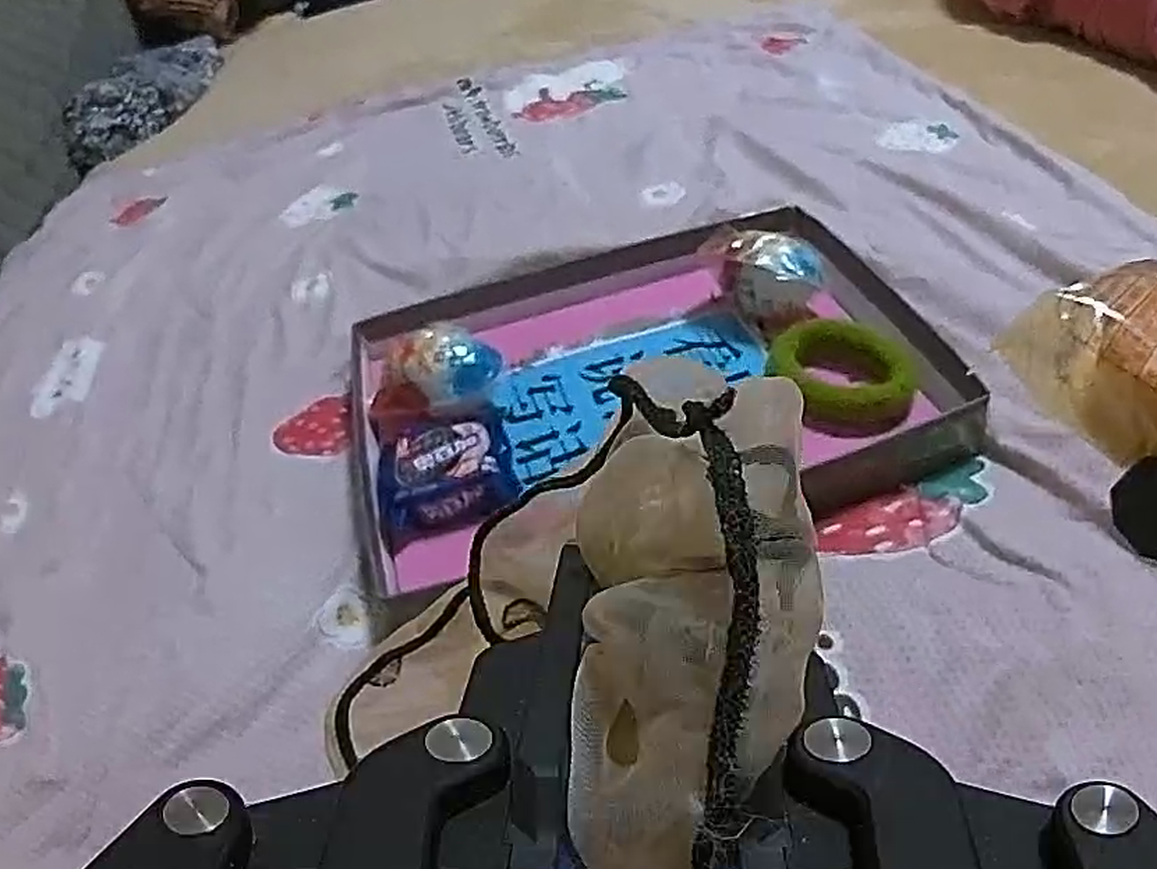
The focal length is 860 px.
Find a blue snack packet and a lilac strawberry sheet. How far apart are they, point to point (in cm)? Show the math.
Blue snack packet: at (442, 473), depth ≈ 40.7 cm
Lilac strawberry sheet: at (94, 592), depth ≈ 37.1 cm
Gap in the image plane ≈ 20.4 cm
Depth gap = 40.7 - 37.1 = 3.6 cm
Distance = √(gap in the image plane² + depth gap²) = √(20.4² + 3.6²) = 20.7 cm
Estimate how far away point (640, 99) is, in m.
0.83
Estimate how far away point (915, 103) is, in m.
0.76
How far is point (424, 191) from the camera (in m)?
0.71
